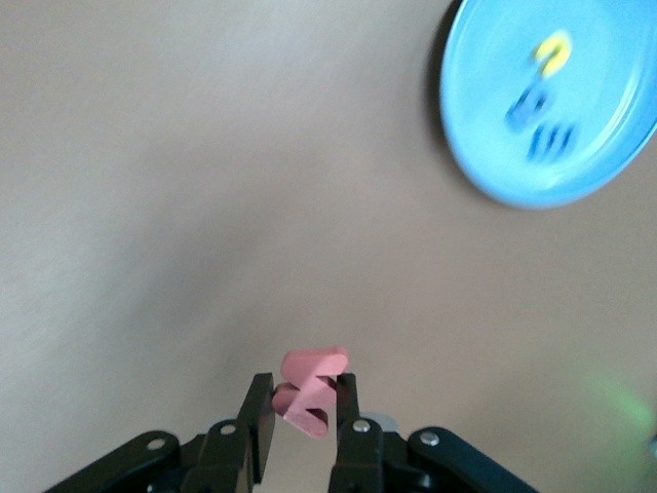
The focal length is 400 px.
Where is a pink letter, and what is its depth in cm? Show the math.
Location: (311, 388)
Edges: (295, 427), (320, 348)
Size in the image = sqrt((320 - 295)^2 + (427 - 348)^2) = 83 px
True size ≈ 3.3 cm
Depth = focal length * true size / size in the image = 400 * 3.3 / 83 = 15.9 cm
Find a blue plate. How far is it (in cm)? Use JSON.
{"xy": [482, 154], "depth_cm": 31.5}
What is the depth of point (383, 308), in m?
0.36
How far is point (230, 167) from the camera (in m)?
0.29
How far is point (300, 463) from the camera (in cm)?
40.7
